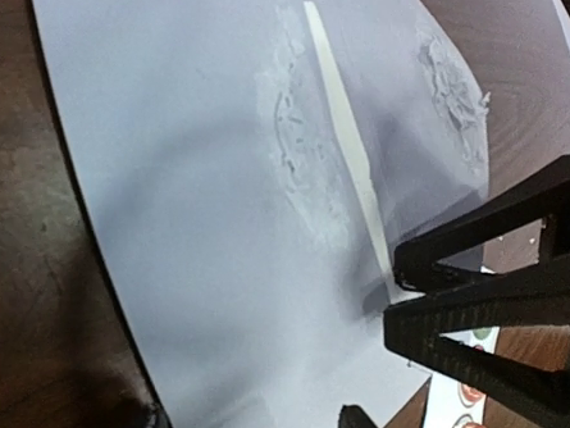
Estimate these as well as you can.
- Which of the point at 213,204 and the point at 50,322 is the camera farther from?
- The point at 213,204.
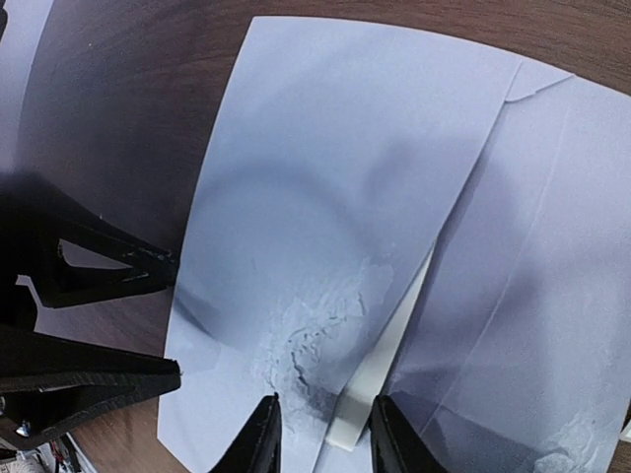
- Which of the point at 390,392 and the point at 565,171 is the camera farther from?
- The point at 390,392.
